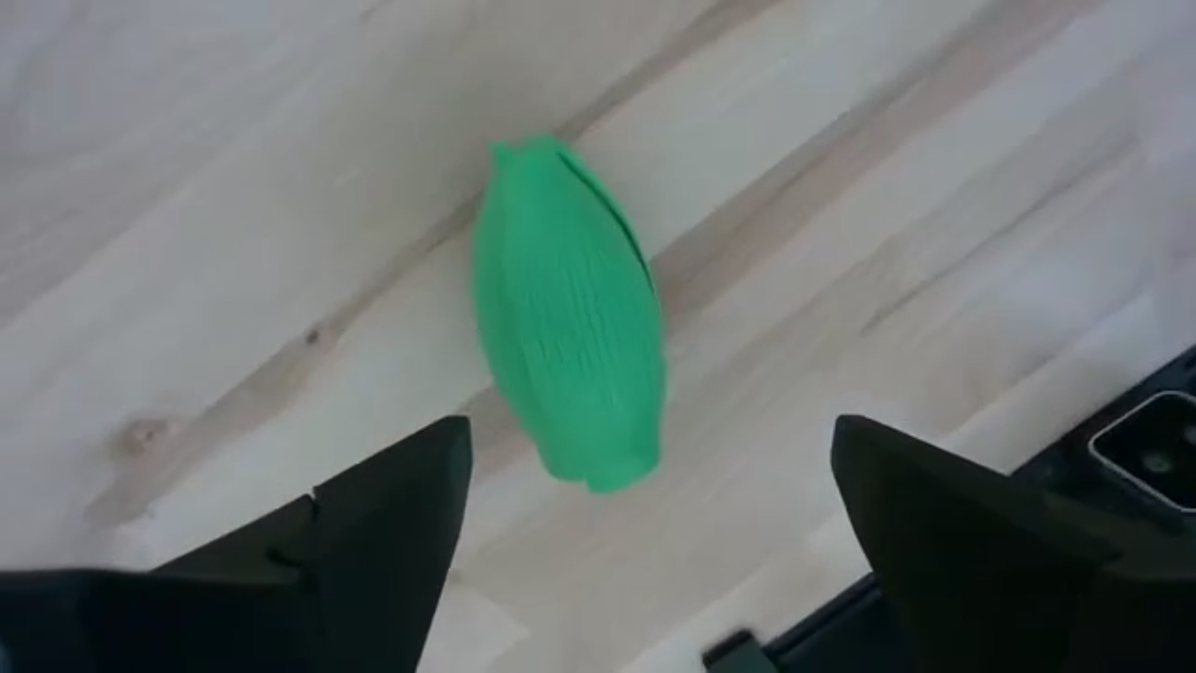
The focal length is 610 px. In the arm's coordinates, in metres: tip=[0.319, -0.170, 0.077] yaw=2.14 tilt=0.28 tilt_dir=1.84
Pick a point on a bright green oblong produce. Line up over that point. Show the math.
Bright green oblong produce: pixel (570, 320)
Where the gripper would land: (604, 358)
Gap right in the picture ≈ -0.008 m
Gap up in the picture ≈ 0.010 m
Picture right, in the arm's axes = (cos(yaw), sin(yaw)) = (cos(2.14), sin(2.14)) = (-0.539, 0.842)
Picture up, in the arm's axes = (-sin(yaw), cos(yaw)) = (-0.842, -0.539)
Move = gap right * picture right + gap up * picture up = -0.008 * (-0.539, 0.842) + 0.010 * (-0.842, -0.539) = (-0.004, -0.012) m
Target = tip + move = (0.319, -0.170) + (-0.004, -0.012) = (0.315, -0.182) m
Distance to move = sqrt((-0.004)^2 + (-0.012)^2) = 0.013 m
Lined up before the move (within 0.02 m)? 0.013 < 0.02, so yes
